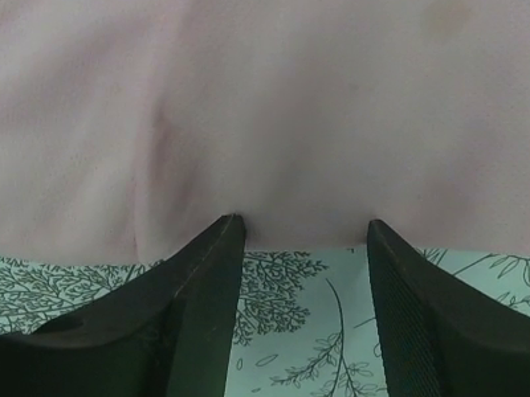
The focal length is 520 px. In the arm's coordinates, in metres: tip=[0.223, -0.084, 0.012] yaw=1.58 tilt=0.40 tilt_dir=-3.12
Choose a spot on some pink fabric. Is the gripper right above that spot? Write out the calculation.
Pink fabric: pixel (155, 37)
Where the gripper would land: (301, 227)
Error right in the image ~ -0.034 m
Error up in the image ~ 0.055 m
Image right, in the arm's axes = (cos(yaw), sin(yaw)) = (cos(1.58), sin(1.58)) = (-0.009, 1.000)
Image up, in the arm's axes = (-sin(yaw), cos(yaw)) = (-1.000, -0.009)
Move = error right * image right + error up * image up = -0.034 * (-0.009, 1.000) + 0.055 * (-1.000, -0.009) = (-0.055, -0.034) m
Target = tip + move = (0.223, -0.084) + (-0.055, -0.034) = (0.168, -0.118) m
Length of the move = sqrt((-0.055)**2 + (-0.034)**2) = 0.065 m
Lined up (within 0.02 m)? 0.065 >= 0.02, so no
